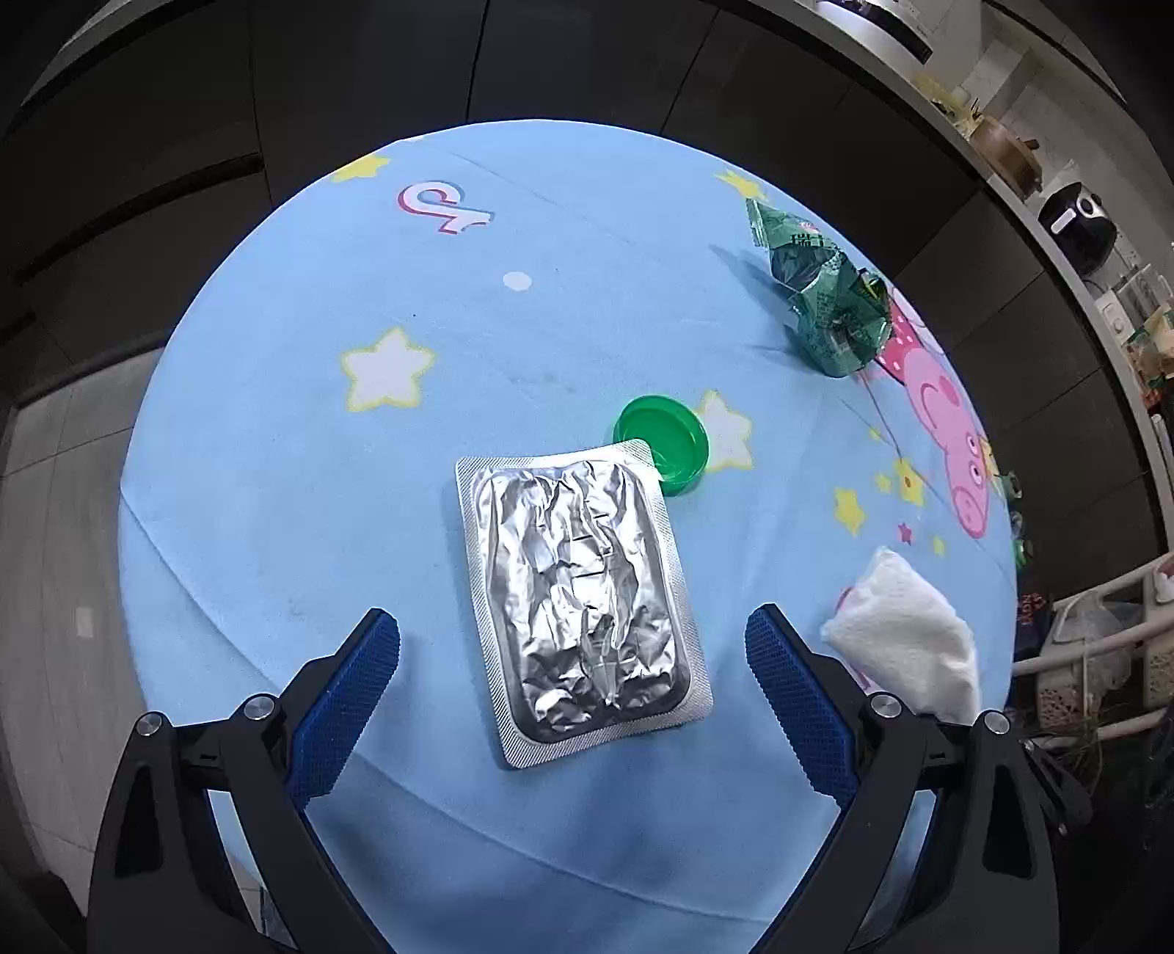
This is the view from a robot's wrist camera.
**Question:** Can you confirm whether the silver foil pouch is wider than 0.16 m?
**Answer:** no

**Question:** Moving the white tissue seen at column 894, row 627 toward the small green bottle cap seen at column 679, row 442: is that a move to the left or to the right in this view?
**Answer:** left

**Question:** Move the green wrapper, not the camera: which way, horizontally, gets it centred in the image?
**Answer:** left

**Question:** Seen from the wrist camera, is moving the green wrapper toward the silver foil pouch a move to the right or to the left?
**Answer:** left

